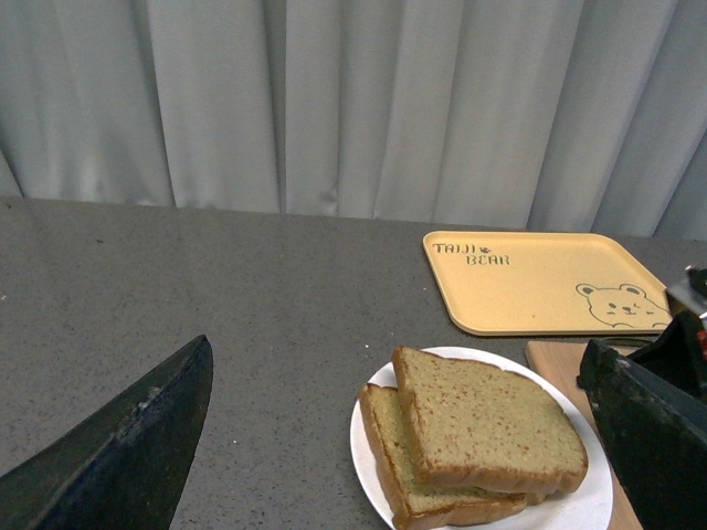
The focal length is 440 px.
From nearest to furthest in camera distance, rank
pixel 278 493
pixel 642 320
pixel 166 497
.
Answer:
pixel 166 497 → pixel 278 493 → pixel 642 320

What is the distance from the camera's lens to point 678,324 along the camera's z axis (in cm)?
27.5

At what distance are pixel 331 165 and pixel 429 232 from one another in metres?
0.19

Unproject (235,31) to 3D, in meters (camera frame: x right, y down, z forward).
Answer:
(-0.154, -0.315, 0.575)

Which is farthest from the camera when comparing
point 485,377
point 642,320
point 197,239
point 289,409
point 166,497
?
point 197,239

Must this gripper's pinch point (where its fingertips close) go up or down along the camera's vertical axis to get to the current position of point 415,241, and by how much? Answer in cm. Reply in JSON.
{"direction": "up", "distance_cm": 6.5}

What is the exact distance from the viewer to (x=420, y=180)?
2.254 ft

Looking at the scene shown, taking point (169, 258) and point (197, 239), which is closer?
point (169, 258)

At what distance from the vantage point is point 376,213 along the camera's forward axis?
2.371 feet

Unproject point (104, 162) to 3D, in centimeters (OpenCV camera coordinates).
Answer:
(-38.7, -16.9, 68.1)

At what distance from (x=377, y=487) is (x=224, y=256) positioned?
0.40 m

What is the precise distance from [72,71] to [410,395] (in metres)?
0.63

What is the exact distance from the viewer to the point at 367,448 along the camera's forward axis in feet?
1.11

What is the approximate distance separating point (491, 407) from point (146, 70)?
625mm

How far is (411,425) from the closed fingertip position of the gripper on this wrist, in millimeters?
220

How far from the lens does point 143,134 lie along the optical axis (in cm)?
66.8

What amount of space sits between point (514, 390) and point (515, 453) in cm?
7.7

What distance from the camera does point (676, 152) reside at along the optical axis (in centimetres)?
65.9

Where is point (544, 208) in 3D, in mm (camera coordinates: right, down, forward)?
(315, -104, 725)

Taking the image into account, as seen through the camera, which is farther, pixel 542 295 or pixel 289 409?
pixel 542 295

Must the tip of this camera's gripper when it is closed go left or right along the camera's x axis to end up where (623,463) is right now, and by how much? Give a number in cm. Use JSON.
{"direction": "right", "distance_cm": 4.3}

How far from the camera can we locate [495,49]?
0.58 metres

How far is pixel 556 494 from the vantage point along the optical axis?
0.33 meters

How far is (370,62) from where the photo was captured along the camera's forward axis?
1.969 feet

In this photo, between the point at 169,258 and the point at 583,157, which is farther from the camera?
the point at 583,157

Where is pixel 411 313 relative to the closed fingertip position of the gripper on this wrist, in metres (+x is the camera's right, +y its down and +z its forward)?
(0.060, 0.032, 0.429)

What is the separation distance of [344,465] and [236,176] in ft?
1.61
